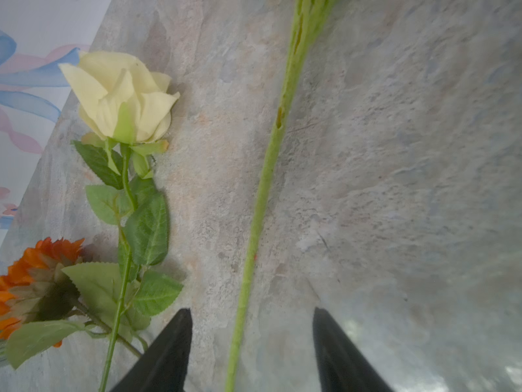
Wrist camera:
Starting from the middle of the photo, should the arm slide right or left to avoid the flower stem at (126, 151)?
Answer:
right
Would a hand coming straight in from the left edge of the frame pass the orange sunflower at (32, 294)'s horizontal position before reaching the flower stem at (126, 151)'s?
Answer:
yes
If the gripper's shell got scuffed by the orange sunflower at (32, 294), which side, left or right in the camera's view, would the scuff most likely be on?
Answer:
left
